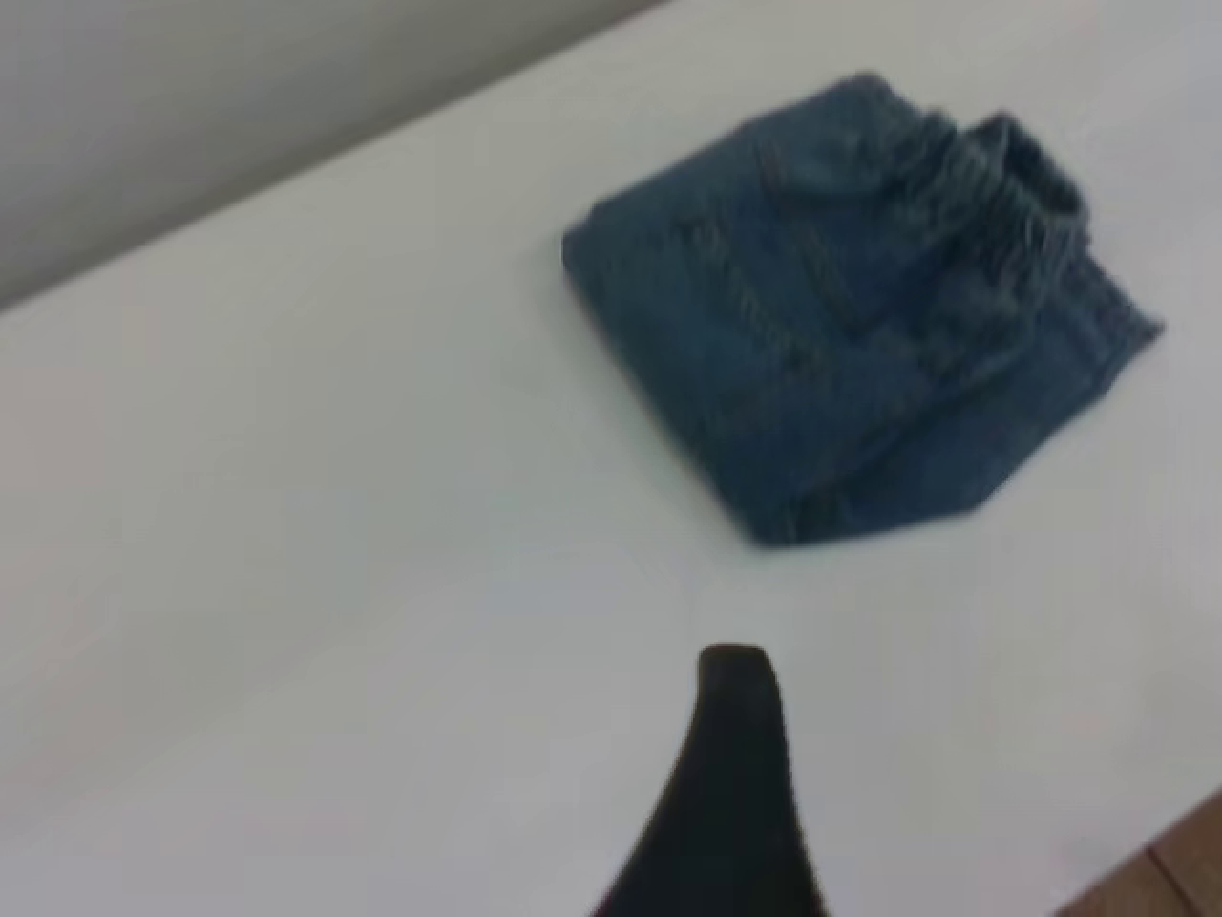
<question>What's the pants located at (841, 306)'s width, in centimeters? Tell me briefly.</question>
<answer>Side to side, the width of the pants located at (841, 306) is about 25 centimeters.</answer>
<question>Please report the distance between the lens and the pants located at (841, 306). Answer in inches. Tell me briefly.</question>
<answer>Seen from the camera, the pants located at (841, 306) lies at a depth of 25 inches.</answer>
